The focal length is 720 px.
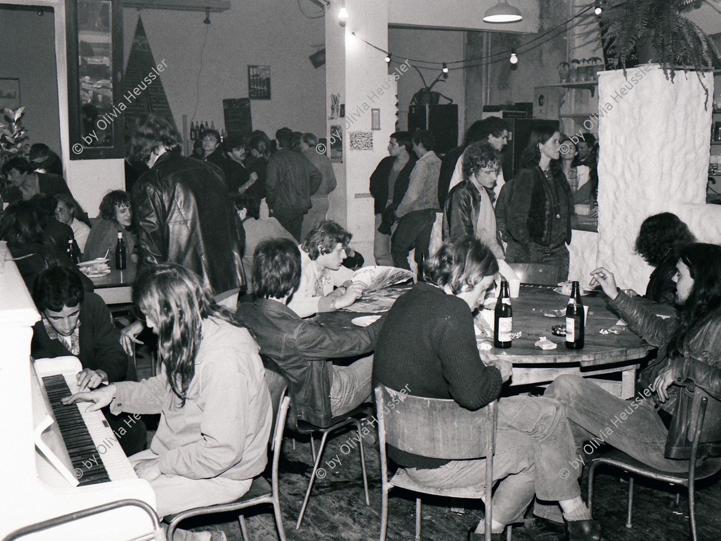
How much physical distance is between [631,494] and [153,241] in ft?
8.03

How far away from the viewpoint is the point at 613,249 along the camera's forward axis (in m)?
4.82

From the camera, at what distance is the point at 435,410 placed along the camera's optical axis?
2223 mm

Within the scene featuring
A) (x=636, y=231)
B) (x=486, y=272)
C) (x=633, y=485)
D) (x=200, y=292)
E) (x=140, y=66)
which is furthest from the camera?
(x=140, y=66)

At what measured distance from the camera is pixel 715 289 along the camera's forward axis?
2.63 metres

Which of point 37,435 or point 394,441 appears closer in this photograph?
point 37,435

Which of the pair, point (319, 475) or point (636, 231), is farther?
point (636, 231)

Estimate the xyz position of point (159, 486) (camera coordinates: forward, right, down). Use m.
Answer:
(2.21, -0.62, 0.66)

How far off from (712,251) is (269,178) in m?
5.19

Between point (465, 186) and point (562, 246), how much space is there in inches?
33.3

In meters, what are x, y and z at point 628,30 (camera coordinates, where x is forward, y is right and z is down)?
(4.28, 1.59, -1.43)

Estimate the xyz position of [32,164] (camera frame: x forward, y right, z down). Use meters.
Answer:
(6.76, -3.07, -0.99)

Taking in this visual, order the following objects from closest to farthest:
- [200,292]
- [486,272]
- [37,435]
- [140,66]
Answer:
[37,435] → [200,292] → [486,272] → [140,66]

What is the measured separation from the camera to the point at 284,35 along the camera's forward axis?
11.4 metres

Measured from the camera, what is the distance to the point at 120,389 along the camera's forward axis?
97.1 inches

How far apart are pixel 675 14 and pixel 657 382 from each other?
8.30 ft

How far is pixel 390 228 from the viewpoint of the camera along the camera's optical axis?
23.1 feet

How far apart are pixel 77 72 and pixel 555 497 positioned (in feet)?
19.4

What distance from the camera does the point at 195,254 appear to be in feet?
11.6

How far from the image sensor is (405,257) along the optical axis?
6315 millimetres

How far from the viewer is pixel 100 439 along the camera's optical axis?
7.23 ft

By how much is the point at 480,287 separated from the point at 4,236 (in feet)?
8.21
